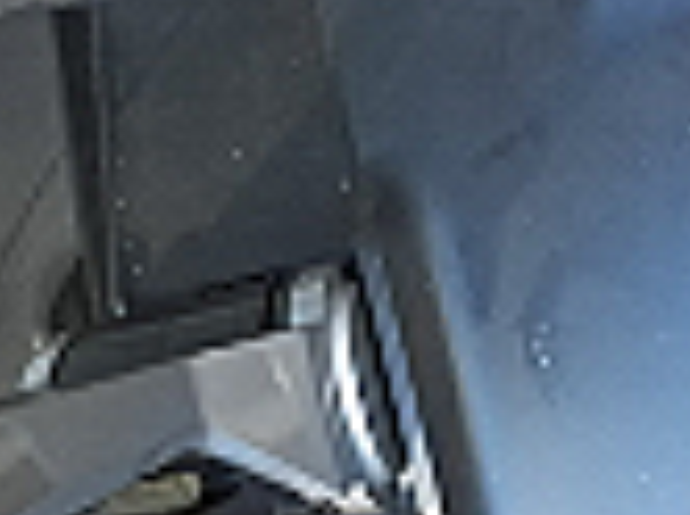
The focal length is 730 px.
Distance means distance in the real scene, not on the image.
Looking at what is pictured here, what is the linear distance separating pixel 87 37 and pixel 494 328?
354 mm

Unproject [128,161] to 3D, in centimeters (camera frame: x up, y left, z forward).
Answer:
(6.5, 14.7, 49.2)

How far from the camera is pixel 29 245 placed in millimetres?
492

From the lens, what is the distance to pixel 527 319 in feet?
1.229

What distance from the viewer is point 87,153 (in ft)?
1.625

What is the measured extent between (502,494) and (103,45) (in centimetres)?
39.5

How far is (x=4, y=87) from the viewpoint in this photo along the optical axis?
1.683ft

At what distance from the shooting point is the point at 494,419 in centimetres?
37.0

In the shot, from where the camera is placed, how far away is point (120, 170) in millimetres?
492

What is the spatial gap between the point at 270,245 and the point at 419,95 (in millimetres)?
126

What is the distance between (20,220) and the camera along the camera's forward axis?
1.625 ft

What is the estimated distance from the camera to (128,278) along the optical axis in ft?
1.571

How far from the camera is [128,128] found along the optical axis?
0.496 metres

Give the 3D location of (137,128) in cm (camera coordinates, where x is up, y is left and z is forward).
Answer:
(8.8, 14.2, 49.4)

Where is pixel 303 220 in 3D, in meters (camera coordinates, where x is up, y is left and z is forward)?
(0.022, 0.026, 0.442)
